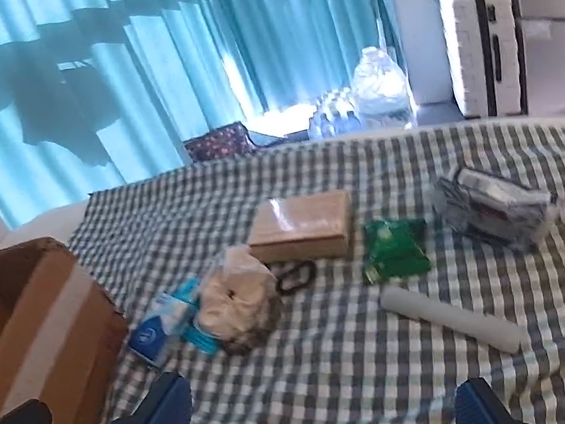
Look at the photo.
Which is horizontally closer to the image's left edge, the green sachet at (395, 244) or the white tube?
Answer:
The green sachet.
In a y-up frame laid over the photo, is the y component of the offset vector from the white tube toward the green sachet at (395, 244) negative or positive?
Answer:
Positive.
Along the camera's left-right direction, which way would the white tube have to move to get farther from the green sachet at (395, 244): left or right?
Answer:
Right.
Scrolling through this picture from its upper end, which of the white tube or the green sachet at (395, 244) do you come across first?
Answer:
The green sachet.
